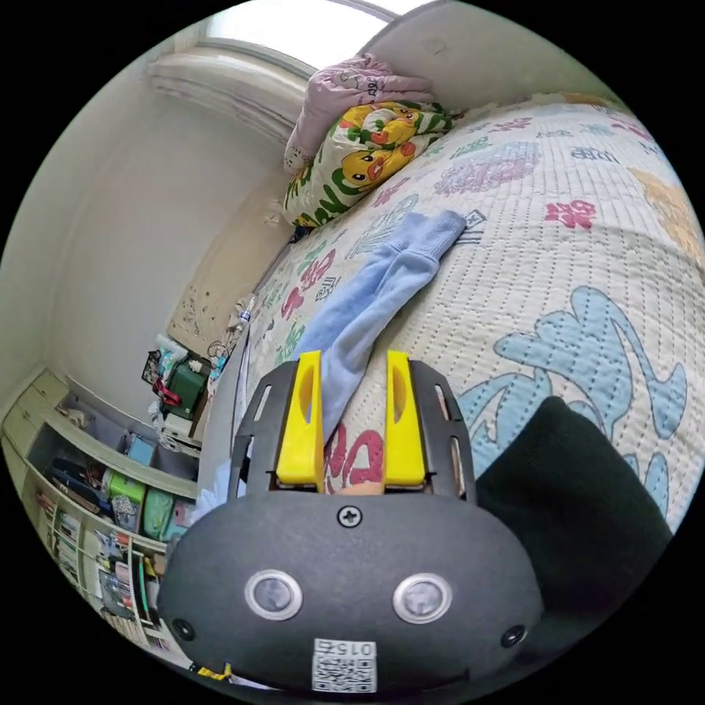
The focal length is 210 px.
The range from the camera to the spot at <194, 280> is 2.03 m.
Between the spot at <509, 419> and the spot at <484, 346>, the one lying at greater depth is the spot at <484, 346>.
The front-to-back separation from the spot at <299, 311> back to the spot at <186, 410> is 1.51 m.
